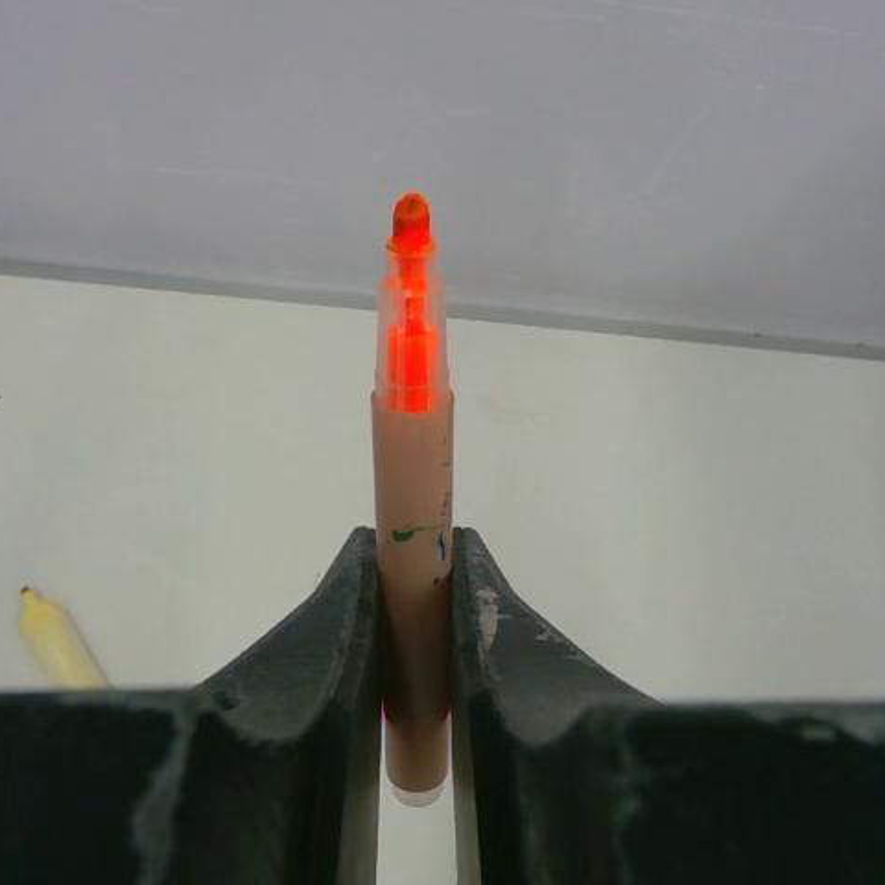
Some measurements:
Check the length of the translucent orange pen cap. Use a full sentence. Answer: Tip to tip, the translucent orange pen cap measures about 2.6 cm.
